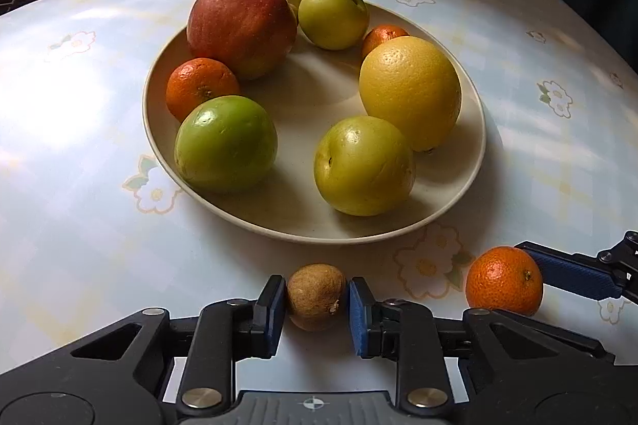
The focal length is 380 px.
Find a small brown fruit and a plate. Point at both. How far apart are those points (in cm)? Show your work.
Small brown fruit: at (315, 294), depth: about 13.9 cm
Plate: at (470, 155), depth: about 19.8 cm
Difference in the image plane: about 10.4 cm
Depth difference = 19.8 - 13.9 = 5.9 cm
Distance = sqrt(difference in the image plane^2 + depth difference^2) = sqrt(10.4^2 + 5.9^2) = 12.0 cm
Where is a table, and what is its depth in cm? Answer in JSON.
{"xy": [39, 155], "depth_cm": 19.0}
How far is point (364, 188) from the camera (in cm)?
16.3
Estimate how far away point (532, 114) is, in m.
0.259
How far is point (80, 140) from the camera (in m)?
0.199
